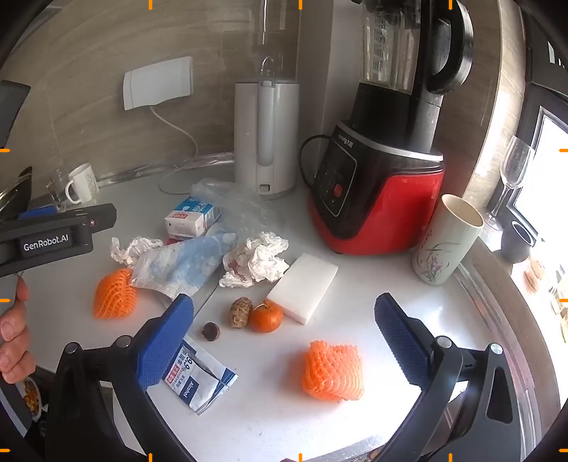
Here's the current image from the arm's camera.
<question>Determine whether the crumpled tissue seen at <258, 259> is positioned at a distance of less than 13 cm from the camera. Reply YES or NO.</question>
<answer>NO.</answer>
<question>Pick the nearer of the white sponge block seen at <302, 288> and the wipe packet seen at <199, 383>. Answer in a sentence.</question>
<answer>Looking at the white sponge block seen at <302, 288> and the wipe packet seen at <199, 383>, what sits nearer the lens is the wipe packet.</answer>
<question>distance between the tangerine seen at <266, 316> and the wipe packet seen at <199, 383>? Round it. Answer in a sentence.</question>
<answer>The real-world distance between the tangerine seen at <266, 316> and the wipe packet seen at <199, 383> is approximately 12 cm.</answer>
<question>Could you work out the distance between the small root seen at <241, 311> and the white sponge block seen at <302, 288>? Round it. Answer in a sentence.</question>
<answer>The actual distance between the small root seen at <241, 311> and the white sponge block seen at <302, 288> is close to 9 cm.</answer>
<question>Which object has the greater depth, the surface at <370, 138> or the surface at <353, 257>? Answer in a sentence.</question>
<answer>Depth comparison of the surface at <370, 138> and the surface at <353, 257>: the farther is the surface at <353, 257>.</answer>
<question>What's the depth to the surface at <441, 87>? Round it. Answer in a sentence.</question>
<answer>The range from the camera to the surface at <441, 87> is 17 cm.</answer>
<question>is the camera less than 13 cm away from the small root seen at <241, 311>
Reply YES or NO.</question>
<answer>NO.</answer>
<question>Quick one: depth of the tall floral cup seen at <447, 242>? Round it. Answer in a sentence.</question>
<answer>The estimated depth of the tall floral cup seen at <447, 242> from the camera is 26 cm.</answer>
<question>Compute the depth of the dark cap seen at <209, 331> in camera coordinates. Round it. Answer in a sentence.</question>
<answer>The dark cap seen at <209, 331> is at a depth of 24 cm.</answer>
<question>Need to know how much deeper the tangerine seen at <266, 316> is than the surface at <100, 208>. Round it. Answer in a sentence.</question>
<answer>Along the depth axis, the tangerine seen at <266, 316> lies beyond the surface at <100, 208> by 13 cm.</answer>
